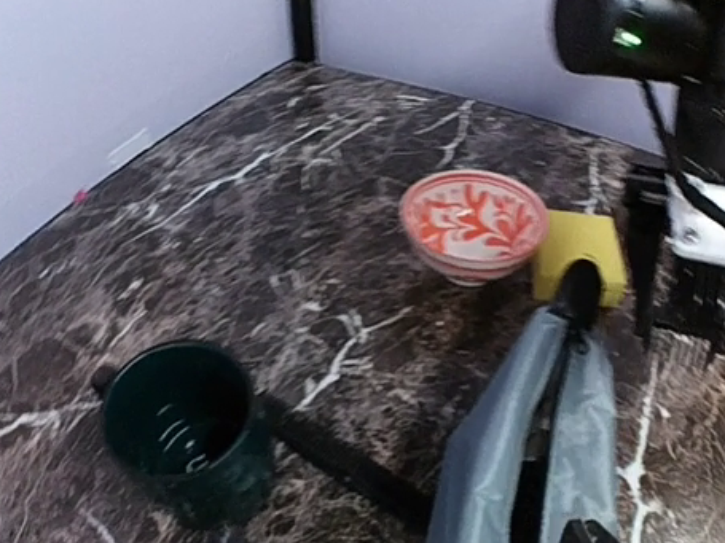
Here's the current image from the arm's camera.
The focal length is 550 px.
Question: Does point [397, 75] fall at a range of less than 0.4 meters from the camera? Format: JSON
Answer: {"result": false}

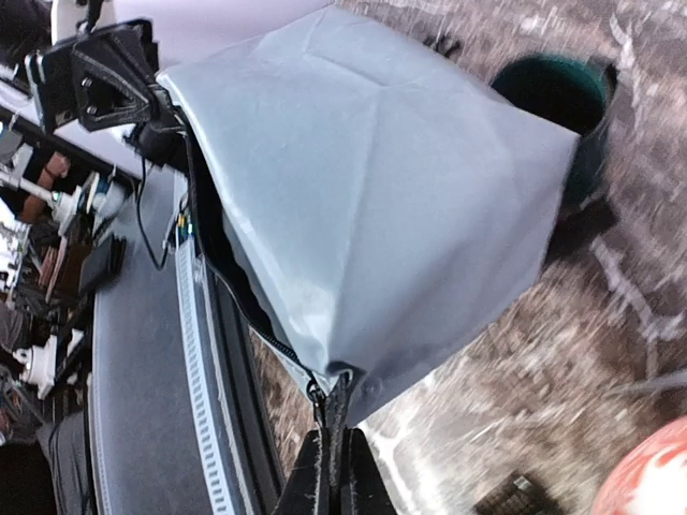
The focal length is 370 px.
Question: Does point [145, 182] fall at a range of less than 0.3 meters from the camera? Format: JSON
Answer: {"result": false}

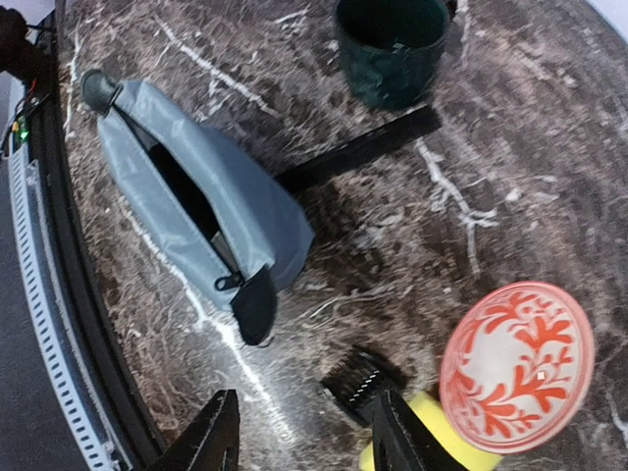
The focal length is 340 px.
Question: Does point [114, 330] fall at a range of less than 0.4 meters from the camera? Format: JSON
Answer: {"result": true}

